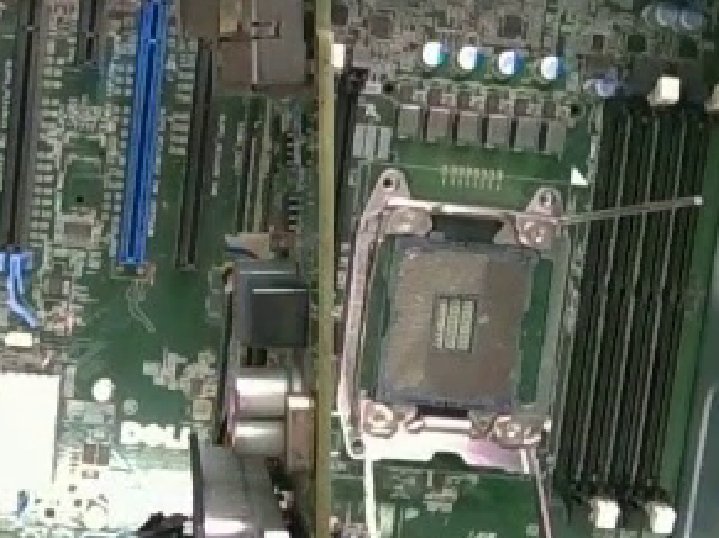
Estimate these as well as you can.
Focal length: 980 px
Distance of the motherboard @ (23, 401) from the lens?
It's 0.324m away.
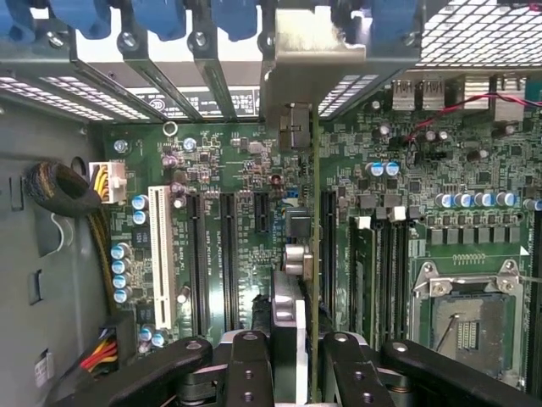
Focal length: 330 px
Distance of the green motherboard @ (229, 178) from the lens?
It's 0.208m away.
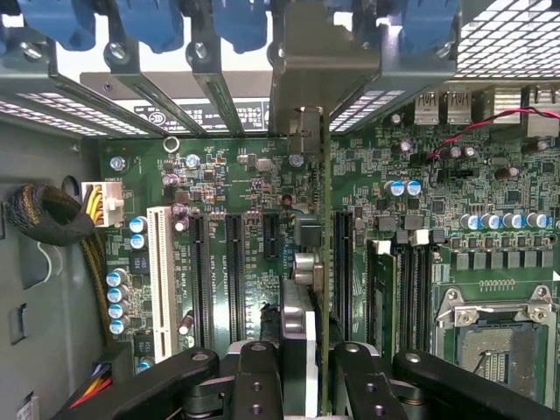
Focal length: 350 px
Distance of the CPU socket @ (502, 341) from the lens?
It's 0.208m away.
